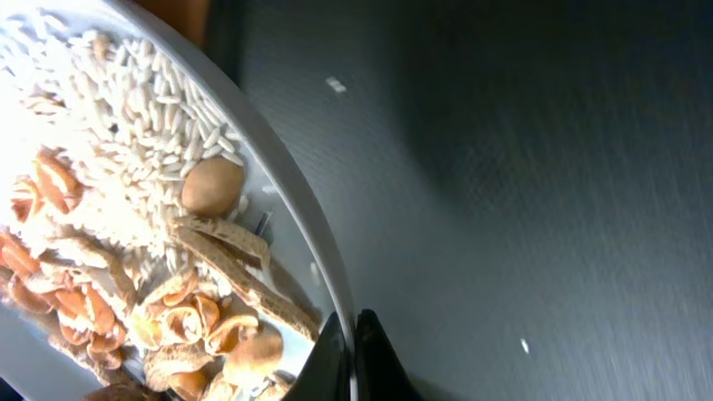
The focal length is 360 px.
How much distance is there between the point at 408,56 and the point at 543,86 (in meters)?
0.062

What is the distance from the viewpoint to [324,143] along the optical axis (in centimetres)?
21.3

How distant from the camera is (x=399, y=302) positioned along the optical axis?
0.221m

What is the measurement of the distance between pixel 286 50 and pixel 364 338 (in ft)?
0.591

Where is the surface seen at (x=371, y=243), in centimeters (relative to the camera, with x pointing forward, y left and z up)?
(21.7, -0.8, -2.5)

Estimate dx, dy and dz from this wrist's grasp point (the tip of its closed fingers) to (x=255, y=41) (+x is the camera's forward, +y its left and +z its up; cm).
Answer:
(12.1, 6.0, 12.9)

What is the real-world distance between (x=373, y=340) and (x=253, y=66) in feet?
0.647

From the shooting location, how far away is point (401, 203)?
199 mm

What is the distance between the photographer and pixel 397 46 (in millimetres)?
175

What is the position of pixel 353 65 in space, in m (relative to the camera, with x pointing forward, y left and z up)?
(0.189, 0.002, 0.071)

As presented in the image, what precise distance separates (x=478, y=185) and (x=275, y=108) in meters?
0.129

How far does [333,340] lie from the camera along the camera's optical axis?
75 mm

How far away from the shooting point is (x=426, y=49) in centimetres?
16.8

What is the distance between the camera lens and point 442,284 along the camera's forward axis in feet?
0.668

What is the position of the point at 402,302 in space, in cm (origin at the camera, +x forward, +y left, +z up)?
(22.1, -2.7, -6.2)

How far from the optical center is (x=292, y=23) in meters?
0.200

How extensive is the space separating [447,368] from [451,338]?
2.2 cm

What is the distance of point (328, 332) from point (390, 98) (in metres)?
0.135

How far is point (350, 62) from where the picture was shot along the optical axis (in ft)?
0.623
